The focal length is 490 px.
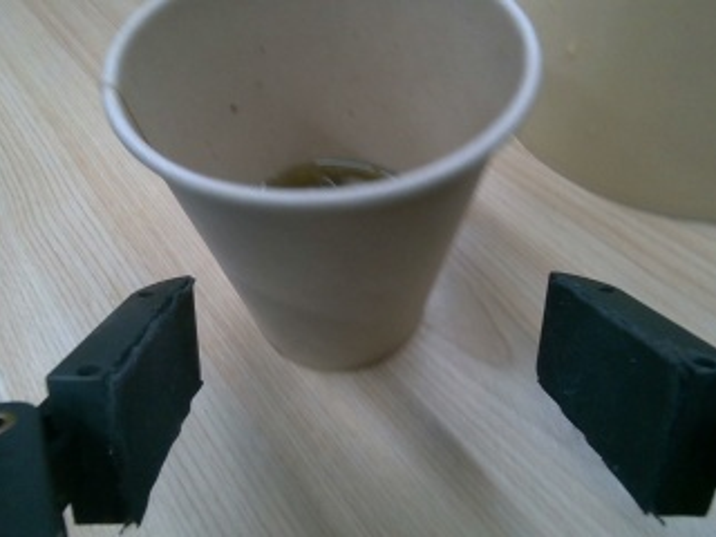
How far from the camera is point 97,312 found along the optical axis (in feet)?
0.482

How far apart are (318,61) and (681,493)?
11.0 centimetres

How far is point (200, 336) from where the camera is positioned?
0.143m

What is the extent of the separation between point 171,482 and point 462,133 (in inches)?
4.36

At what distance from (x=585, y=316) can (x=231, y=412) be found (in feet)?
0.299

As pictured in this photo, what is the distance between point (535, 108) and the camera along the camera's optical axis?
17.3 centimetres

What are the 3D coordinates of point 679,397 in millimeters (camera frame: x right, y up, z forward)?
(42, -17, 67)

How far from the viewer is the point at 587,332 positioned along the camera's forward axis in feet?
0.277

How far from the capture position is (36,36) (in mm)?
234

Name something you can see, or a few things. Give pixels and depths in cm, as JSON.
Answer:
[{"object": "cup", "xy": [325, 211], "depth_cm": 6.5}]

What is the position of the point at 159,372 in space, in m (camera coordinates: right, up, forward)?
(-0.031, -0.016, 0.075)

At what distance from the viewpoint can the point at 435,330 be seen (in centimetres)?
14.5

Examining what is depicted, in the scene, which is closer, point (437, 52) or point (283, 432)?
point (437, 52)

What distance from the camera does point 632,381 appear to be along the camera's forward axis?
0.246 feet

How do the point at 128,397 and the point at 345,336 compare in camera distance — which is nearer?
the point at 128,397

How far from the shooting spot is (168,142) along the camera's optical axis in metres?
0.097

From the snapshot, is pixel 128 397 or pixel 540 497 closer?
pixel 128 397

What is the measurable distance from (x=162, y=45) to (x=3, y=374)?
10.9 cm
